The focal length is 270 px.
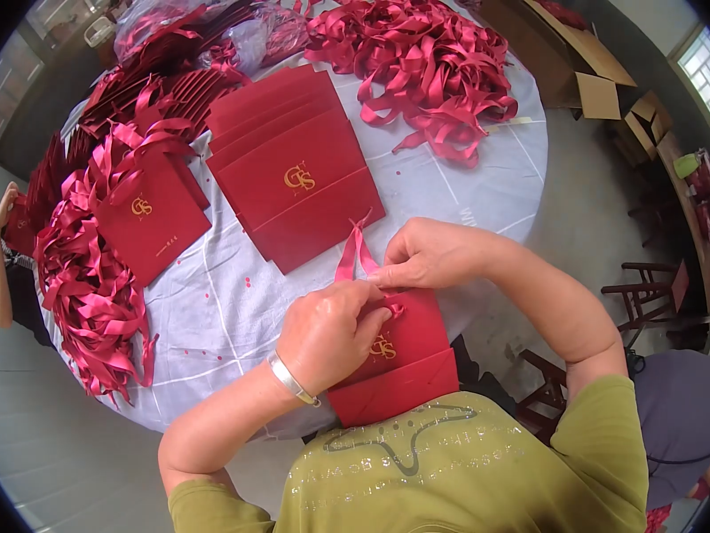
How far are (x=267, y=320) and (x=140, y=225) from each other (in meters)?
0.220

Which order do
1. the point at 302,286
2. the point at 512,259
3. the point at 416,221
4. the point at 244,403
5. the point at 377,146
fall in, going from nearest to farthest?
the point at 244,403 < the point at 512,259 < the point at 416,221 < the point at 302,286 < the point at 377,146

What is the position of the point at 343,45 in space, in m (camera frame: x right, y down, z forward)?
(-0.022, -0.359, 0.336)

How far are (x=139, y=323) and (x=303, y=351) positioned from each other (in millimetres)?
281

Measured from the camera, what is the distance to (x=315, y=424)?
274mm

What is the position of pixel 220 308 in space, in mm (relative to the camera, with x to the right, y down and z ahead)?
(-163, 51, 301)

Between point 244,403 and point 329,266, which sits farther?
point 329,266

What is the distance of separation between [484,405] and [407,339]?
113 mm

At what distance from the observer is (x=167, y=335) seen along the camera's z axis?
0.962 feet

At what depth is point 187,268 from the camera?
308 millimetres

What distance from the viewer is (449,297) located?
281mm

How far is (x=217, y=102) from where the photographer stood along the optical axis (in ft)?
0.867

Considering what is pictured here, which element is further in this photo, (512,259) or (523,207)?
(523,207)

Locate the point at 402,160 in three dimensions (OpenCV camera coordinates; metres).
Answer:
(0.062, -0.139, 0.336)

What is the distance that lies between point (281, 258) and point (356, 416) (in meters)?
0.194

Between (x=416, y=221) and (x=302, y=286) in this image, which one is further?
(x=302, y=286)

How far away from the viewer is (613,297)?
1.211m

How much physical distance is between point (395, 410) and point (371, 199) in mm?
235

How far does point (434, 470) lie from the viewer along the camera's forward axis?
0.184 metres

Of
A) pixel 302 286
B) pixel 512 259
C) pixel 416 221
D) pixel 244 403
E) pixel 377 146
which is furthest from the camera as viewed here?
pixel 377 146

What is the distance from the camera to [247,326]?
29.7 centimetres

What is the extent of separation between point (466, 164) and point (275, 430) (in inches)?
16.63

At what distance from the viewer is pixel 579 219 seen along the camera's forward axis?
1341mm
